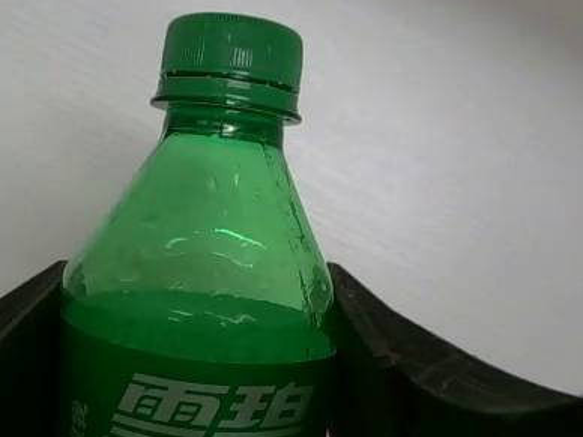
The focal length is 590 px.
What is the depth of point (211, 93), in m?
0.12
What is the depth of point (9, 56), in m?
0.27
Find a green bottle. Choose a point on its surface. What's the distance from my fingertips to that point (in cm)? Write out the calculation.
Where the fingertips would meet: at (195, 276), depth ≈ 14.9 cm
Green bottle: at (196, 347), depth ≈ 9.9 cm
Forward = object depth - fingertip depth = 9.9 - 14.9 = -5.0 cm
Right of the fingertips ≈ 0.2 cm
Down from the fingertips ≈ 0.6 cm
Total distance = √(forward² + right² + down²) = √((-5.0)² + 0.2² + 0.6²) = 5.0 cm
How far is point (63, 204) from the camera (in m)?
0.27
